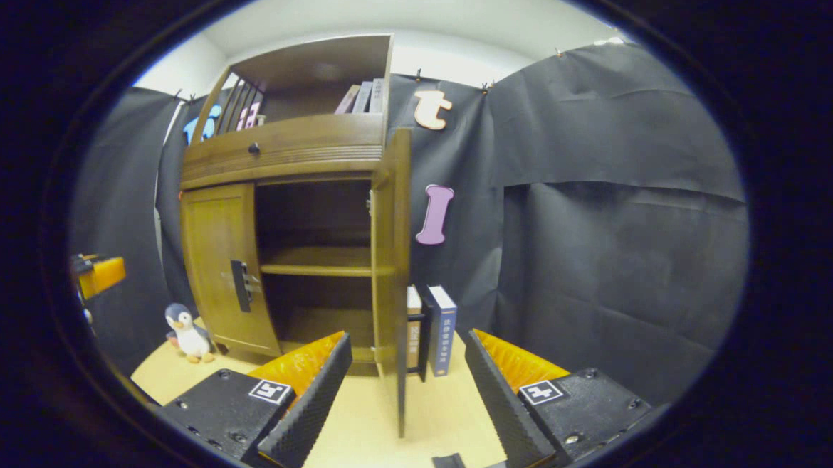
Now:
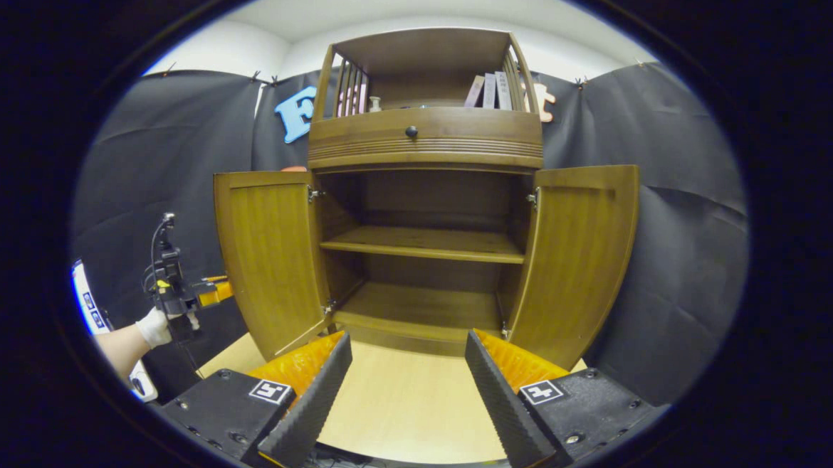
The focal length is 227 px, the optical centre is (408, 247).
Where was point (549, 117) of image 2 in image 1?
[441, 124]
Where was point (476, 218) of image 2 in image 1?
[353, 232]
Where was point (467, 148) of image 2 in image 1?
[303, 158]
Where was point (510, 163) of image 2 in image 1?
[346, 169]
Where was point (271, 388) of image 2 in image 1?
on the gripper
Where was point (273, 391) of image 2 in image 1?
on the gripper
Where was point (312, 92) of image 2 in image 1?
[216, 110]
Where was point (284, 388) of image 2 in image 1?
on the gripper
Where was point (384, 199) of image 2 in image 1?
[264, 217]
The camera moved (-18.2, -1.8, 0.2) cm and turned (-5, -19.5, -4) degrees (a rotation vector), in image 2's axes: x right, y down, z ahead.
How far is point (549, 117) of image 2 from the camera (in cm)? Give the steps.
Match in image 1: (441, 124)
Lens distortion: too large to triangulate
Depth by eye ~ 81.0 cm
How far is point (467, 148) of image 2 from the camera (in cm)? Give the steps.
Match in image 1: (303, 158)
Lens distortion: too large to triangulate
Depth by eye ~ 42.7 cm
